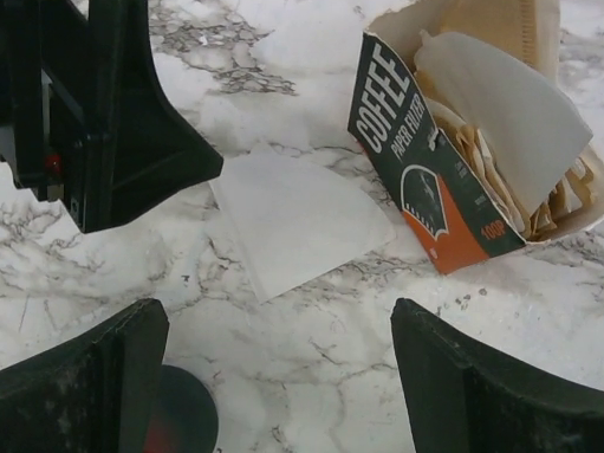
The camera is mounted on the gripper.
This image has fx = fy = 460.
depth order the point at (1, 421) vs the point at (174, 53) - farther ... The point at (174, 53).
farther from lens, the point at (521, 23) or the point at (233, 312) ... The point at (233, 312).
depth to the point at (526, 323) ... 13.2 inches.
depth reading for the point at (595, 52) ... 14.1 inches.
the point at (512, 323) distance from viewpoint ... 13.2 inches.
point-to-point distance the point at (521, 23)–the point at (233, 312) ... 10.4 inches.
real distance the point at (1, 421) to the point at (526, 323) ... 13.5 inches.
